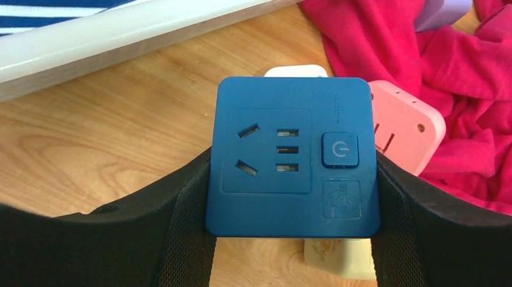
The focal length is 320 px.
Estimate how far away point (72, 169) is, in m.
0.180
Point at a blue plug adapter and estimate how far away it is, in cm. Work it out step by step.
Location: (294, 161)
Endpoints: (211, 156), (375, 158)
Span in pixels = √((375 − 211)² + (158 − 156)²) = 164 px
True span ≈ 5.8 cm
Distance = focal length × true span / span in pixels = 320 × 5.8 / 164 = 11.3 cm
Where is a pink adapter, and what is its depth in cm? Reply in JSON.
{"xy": [409, 122], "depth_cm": 20.7}
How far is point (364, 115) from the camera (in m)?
0.119
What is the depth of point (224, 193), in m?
0.109
